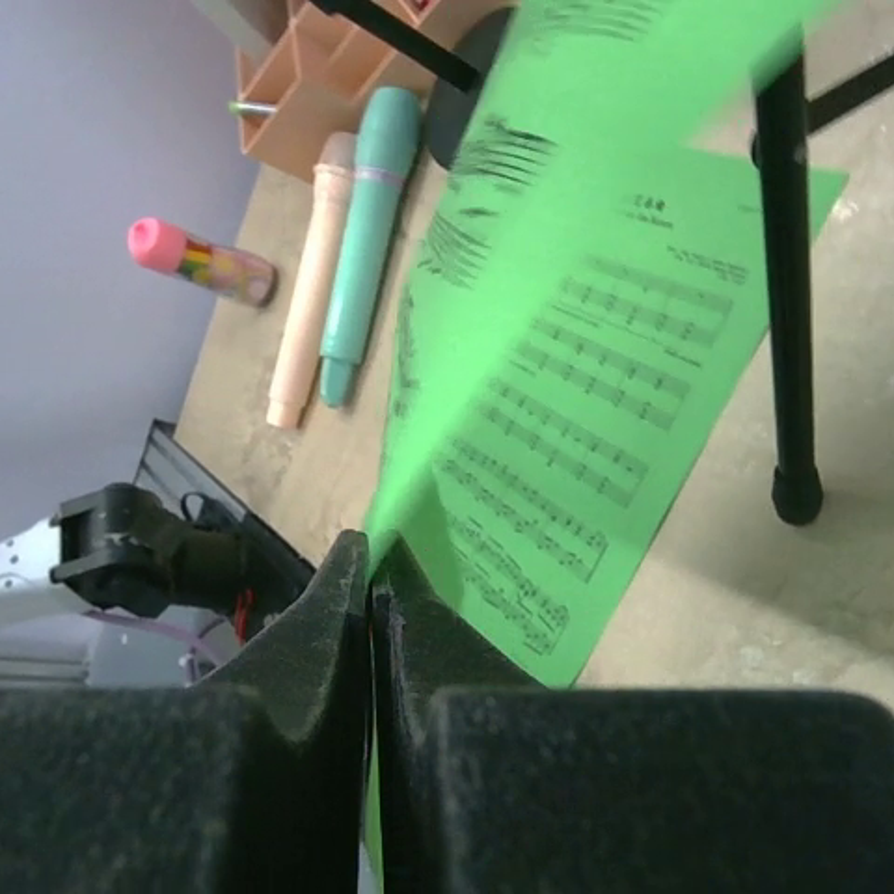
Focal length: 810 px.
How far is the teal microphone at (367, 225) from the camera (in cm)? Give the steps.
Real size: about 23.2 cm
Endpoints: (323, 402), (401, 89)
Size in pixels = sqrt((401 - 323)^2 + (402 - 89)^2) = 323 px
Depth = focal length * real size / size in pixels = 810 * 23.2 / 323 = 58.2 cm
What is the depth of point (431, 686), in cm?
7.7
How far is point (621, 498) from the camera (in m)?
0.401
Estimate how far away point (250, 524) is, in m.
0.687
